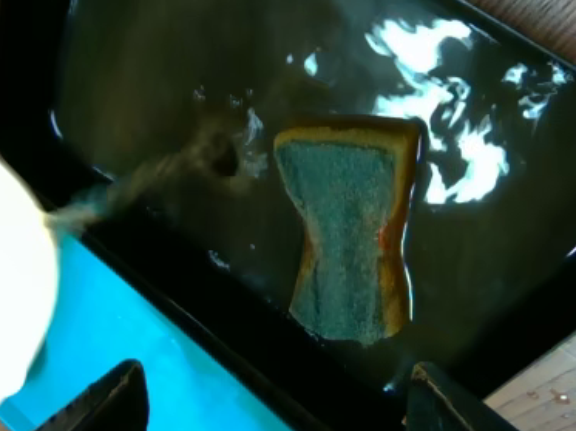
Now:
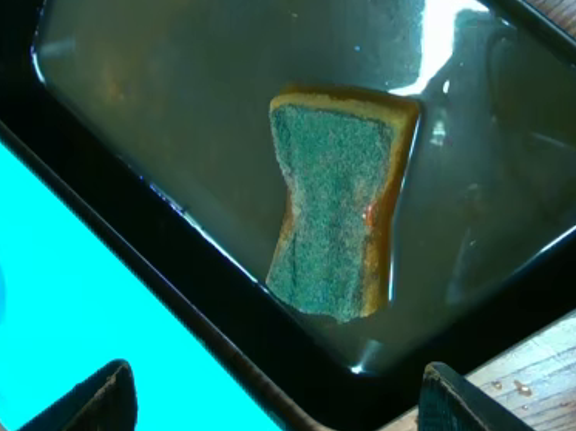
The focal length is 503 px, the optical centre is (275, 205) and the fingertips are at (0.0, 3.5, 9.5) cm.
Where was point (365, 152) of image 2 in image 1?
[370, 179]
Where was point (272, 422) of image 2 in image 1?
out of view
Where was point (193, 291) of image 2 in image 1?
[224, 329]
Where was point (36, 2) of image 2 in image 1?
[48, 65]
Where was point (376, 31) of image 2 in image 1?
[366, 61]
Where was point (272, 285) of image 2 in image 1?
[296, 314]
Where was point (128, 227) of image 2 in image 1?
[158, 275]
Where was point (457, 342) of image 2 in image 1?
[486, 355]
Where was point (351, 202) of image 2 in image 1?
[363, 227]
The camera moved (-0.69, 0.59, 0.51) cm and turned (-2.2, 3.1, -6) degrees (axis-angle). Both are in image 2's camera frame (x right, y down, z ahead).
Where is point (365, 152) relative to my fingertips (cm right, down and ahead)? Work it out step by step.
Match in image 1: (370, 179)
Lens distortion: small
Without the rotation = (370, 179) rotated by (2.2, -3.1, 6) degrees = (345, 169)
Parallax in x = 345 - 365 = -20 px
Pixels from centre = 345 - 275 = 70 px
Depth = (focal length * move right - pixels from centre * move ahead) / parallax = (503 * (-0.69) - 70 * 0.51) / (-20) = (-347.07 - 35.7) / (-20) = -382.77 / (-20) = 19.1 cm
Right of the camera = (x - centre x) * depth / focal length = (365 - 275) * 19.1 / 503 = 3.4 cm
Down from the camera = (y - centre y) * depth / focal length = (152 - 205) * 19.1 / 503 = -2.0 cm
From the fingertips = (right, down, depth) - fingertips = (3.4, -2.0, 19.1) - (0.0, 3.5, 9.5) = (3.4, -5.5, 9.6) cm
Between the fingers? no
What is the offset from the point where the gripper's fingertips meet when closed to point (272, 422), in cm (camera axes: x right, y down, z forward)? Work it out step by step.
Match in image 1: out of view, so can't triangulate
Depth ~ 29.4 cm
Right of the camera = (x - centre x) * depth / focal length = (272 - 275) * 29.4 / 503 = -0.2 cm
Down from the camera = (y - centre y) * depth / focal length = (422 - 205) * 29.4 / 503 = 12.7 cm
From the fingertips = (right, down, depth) - fingertips = (-0.2, 12.7, 29.4) - (0.0, 3.5, 9.5) = (-0.2, 9.2, 19.9) cm
Between the fingers? no
